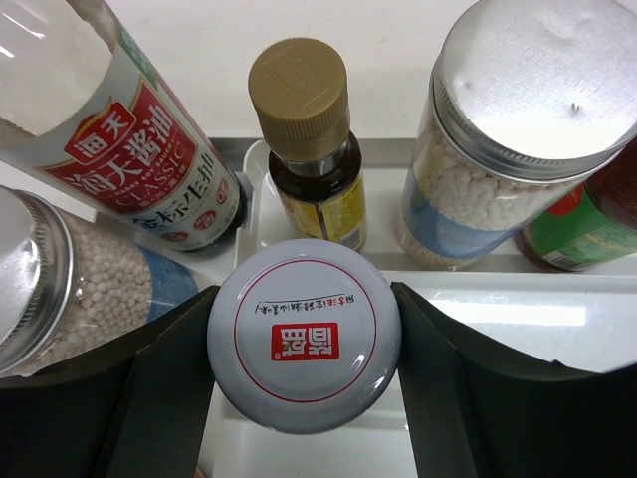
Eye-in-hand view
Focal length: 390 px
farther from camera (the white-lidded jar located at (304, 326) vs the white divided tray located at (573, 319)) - the white divided tray
